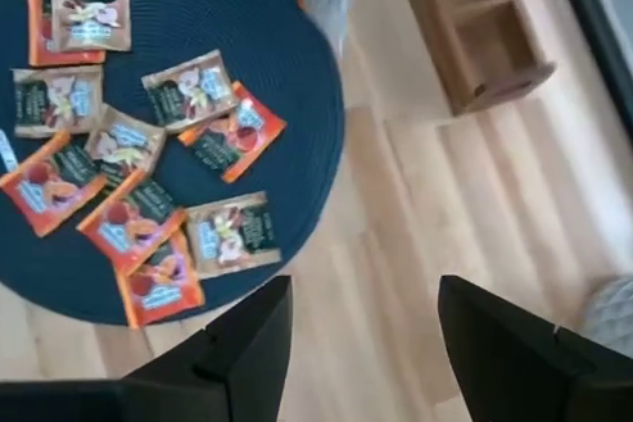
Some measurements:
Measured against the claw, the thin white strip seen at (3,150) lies left.
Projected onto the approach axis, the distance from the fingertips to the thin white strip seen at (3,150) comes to 0.272 m.
